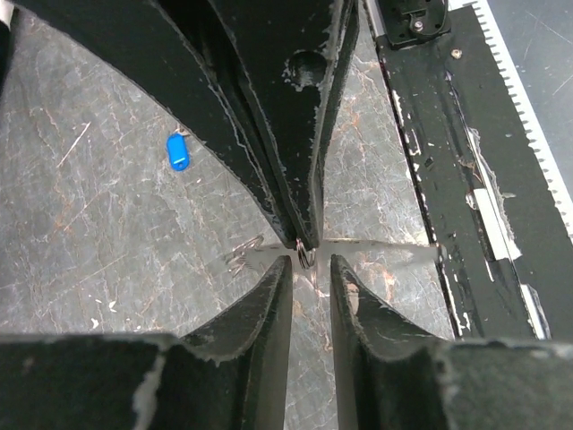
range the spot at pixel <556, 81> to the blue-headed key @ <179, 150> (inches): 16
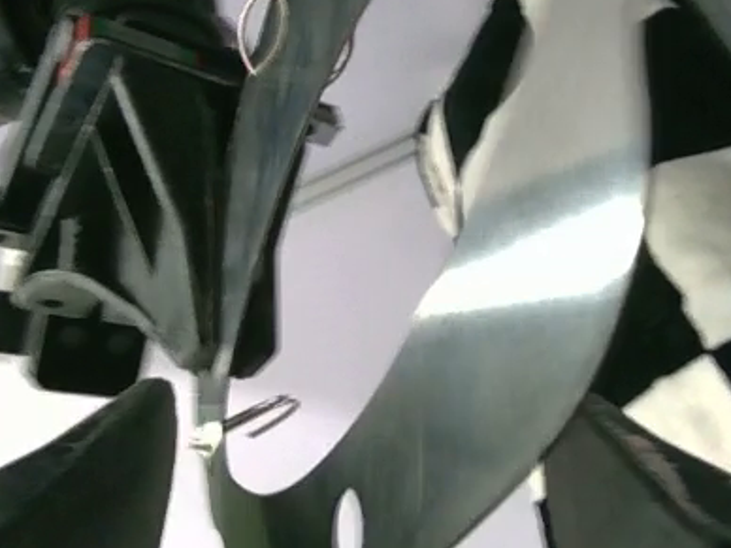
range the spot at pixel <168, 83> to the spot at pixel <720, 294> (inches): 17
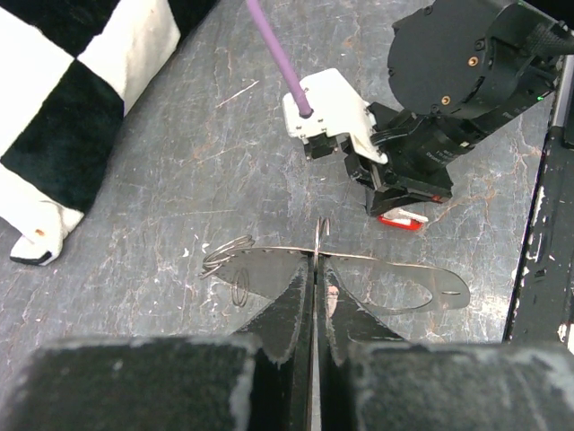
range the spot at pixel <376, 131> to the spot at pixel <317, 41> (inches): 12
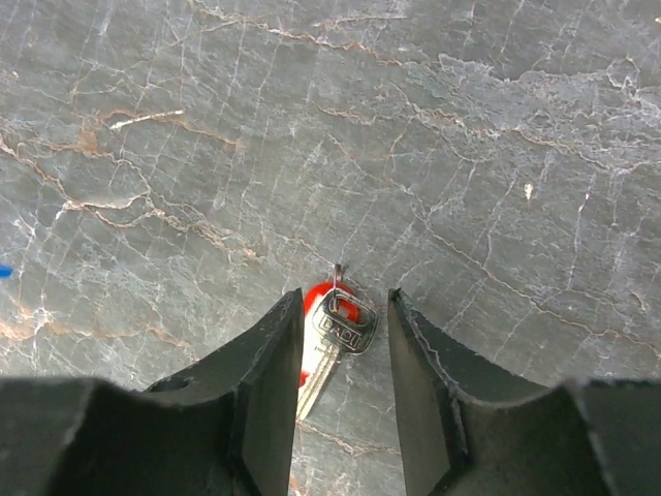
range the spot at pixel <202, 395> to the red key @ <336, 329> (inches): 4
